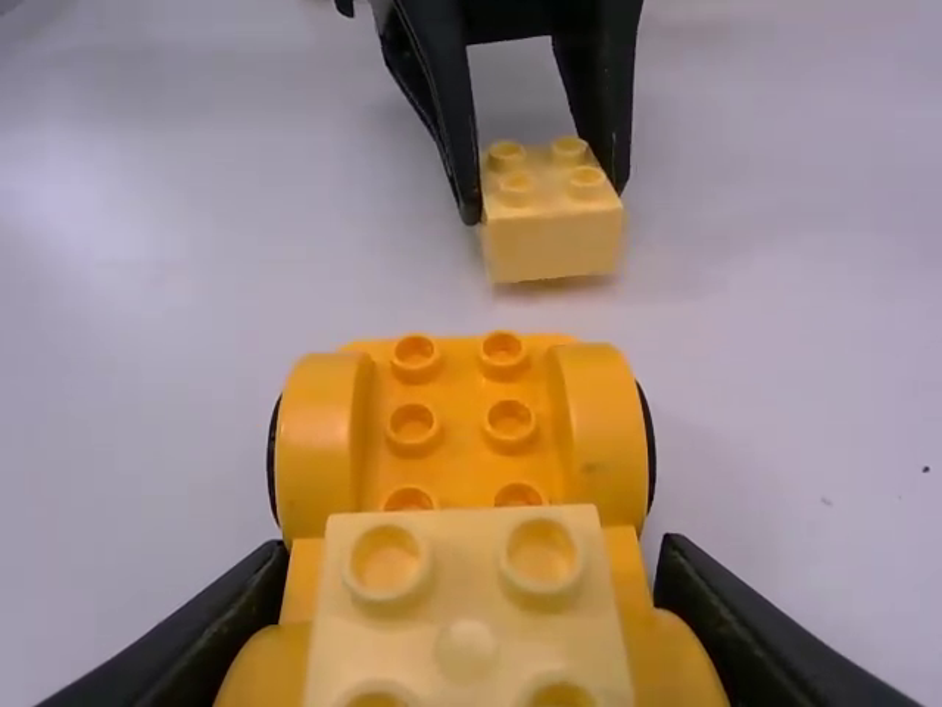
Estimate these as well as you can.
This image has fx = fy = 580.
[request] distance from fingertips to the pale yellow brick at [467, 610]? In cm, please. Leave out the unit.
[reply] 3.4
